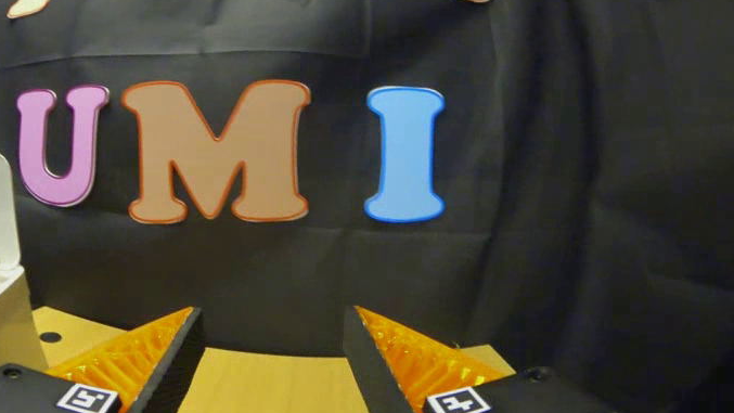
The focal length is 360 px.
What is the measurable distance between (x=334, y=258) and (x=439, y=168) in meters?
0.275

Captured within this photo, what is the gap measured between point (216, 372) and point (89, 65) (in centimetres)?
80.4

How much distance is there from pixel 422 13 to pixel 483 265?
590 millimetres

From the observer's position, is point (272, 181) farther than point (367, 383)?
Yes

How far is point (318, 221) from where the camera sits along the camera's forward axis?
651 millimetres

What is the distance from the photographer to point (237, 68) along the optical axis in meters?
0.602

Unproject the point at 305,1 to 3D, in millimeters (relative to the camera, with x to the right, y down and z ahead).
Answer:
(-99, -475, 617)

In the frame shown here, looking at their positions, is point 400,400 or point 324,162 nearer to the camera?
point 400,400

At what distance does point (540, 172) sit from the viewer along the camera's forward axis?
0.702m

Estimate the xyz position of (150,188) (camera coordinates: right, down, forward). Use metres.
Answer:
(-0.413, -0.038, 0.596)

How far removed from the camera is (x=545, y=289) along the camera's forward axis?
733 millimetres

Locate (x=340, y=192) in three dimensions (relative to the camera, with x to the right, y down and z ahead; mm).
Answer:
(-47, -30, 652)

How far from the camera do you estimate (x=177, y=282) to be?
2.060 ft

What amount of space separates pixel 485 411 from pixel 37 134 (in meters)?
0.921

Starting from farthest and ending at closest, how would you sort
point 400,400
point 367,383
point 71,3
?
1. point 71,3
2. point 367,383
3. point 400,400

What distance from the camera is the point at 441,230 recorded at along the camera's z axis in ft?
2.243

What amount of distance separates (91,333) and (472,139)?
37.12 inches

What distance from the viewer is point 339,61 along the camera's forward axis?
63.1 cm

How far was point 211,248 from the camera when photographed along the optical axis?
629mm

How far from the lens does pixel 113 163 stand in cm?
58.0

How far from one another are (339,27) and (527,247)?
63.5cm

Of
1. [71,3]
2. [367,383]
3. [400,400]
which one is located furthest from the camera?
[71,3]

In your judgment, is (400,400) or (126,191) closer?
(400,400)
